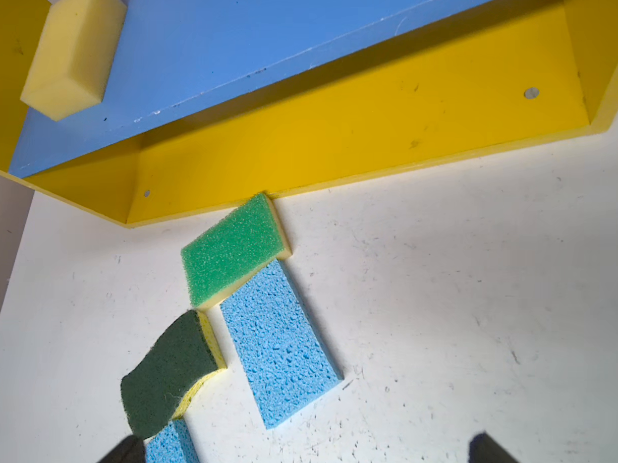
Prompt: In the camera image, is it false that the shelved yellow sponge at 68,71 isn't on the blue sponge at 290,372's left? Return JSON.
Response: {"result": "yes"}

Prompt: An arrow drawn on the photo from the shelved yellow sponge at 68,71 to the green sponge at 233,250 points which way horizontally, right or left? Return JSON.
Response: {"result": "right"}

Prompt: If the gripper sweeps from the far left of the camera view to the far right, does it pass the green sponge at 233,250 after or before passing its current position? Return JSON.
Response: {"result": "before"}

Prompt: With y measured downward from the top of the image, whose center has the lower y number, the blue sponge at 290,372 or the shelved yellow sponge at 68,71? Return JSON.
Response: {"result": "the shelved yellow sponge"}

Prompt: Suppose you tipped the photo onto its side so its top edge faced right. Which of the shelved yellow sponge at 68,71 or the green sponge at 233,250 would sit nearer the right edge? Return JSON.
Response: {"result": "the shelved yellow sponge"}

